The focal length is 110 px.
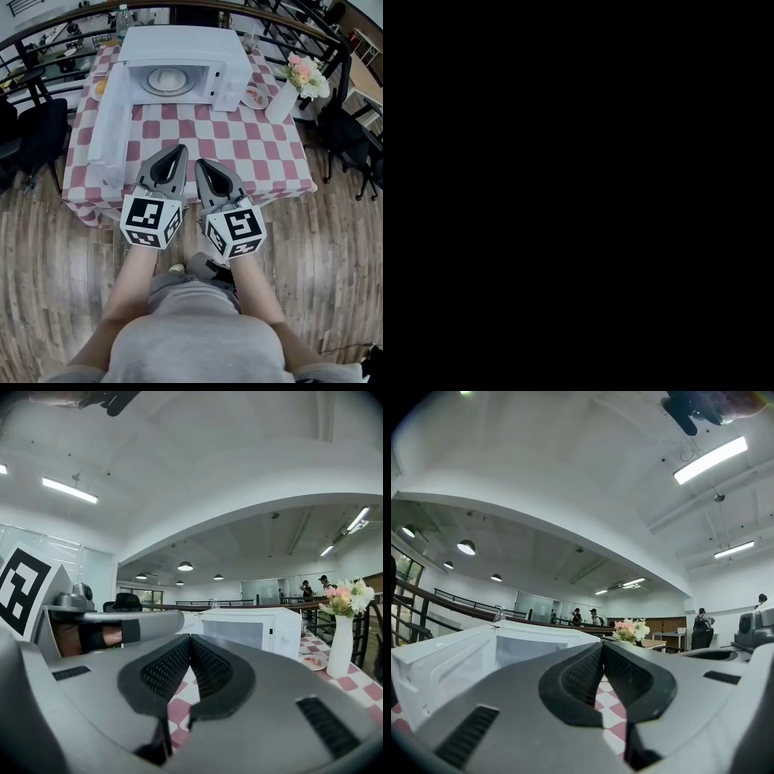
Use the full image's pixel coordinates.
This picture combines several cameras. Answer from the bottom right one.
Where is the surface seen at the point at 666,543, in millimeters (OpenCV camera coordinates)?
(2515, -1214, 2801)

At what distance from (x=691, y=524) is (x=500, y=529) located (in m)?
5.500

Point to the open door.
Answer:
(449, 664)

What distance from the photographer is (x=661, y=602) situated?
163.14 inches

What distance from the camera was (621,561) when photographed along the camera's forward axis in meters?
1.909

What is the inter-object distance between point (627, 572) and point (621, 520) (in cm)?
301.0

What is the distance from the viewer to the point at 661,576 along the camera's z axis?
2.226 metres

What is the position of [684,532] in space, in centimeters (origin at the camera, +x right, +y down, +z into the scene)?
(276.7, -142.4, 222.9)

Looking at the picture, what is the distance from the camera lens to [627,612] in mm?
5167

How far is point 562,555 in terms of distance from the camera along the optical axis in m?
4.112

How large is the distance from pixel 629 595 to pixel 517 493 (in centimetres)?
568.3

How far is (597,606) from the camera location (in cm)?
555.0

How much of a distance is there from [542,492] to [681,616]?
5.537m

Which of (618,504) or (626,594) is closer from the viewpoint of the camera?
(618,504)

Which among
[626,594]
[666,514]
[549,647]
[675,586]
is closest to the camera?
[549,647]

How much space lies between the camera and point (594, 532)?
1.635 meters

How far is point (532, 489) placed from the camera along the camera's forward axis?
1.363 meters

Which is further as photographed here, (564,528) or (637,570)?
(637,570)
